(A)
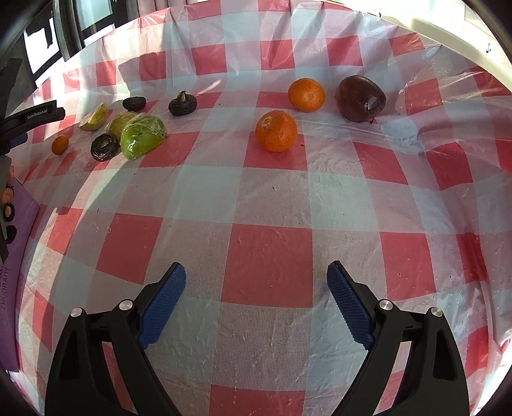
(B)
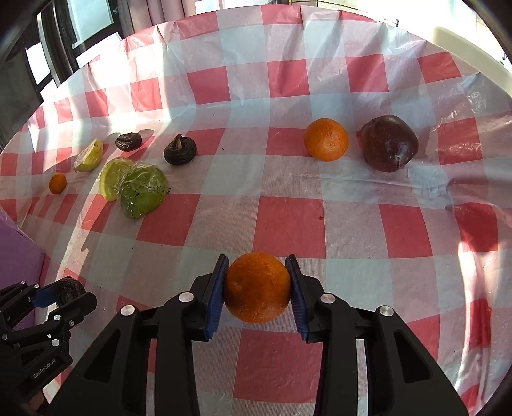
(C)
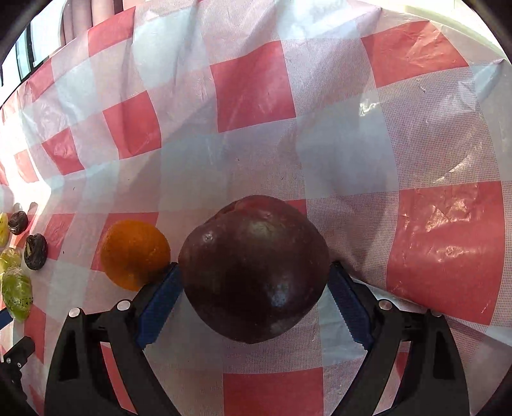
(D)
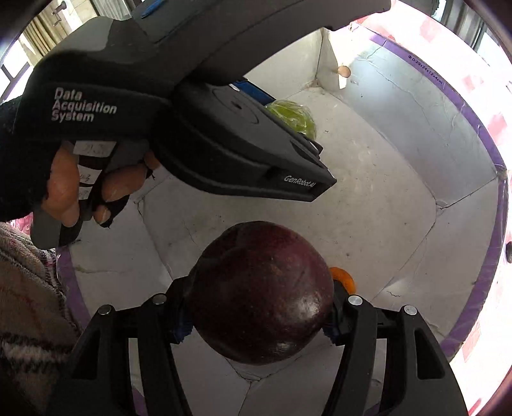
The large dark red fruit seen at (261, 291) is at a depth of 7 centimeters.
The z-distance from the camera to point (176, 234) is 19 centimeters.
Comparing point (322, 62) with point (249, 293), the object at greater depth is point (322, 62).
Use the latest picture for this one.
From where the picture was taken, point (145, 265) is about 18 centimeters away.
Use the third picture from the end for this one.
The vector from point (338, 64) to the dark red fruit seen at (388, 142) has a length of 14 centimeters.
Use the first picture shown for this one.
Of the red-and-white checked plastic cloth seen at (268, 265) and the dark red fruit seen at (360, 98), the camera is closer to the red-and-white checked plastic cloth.
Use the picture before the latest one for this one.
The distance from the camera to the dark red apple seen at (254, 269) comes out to 6 centimeters.
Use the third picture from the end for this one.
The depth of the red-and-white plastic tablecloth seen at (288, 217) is 16 centimeters.
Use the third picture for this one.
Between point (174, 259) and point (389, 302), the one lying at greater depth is point (174, 259).
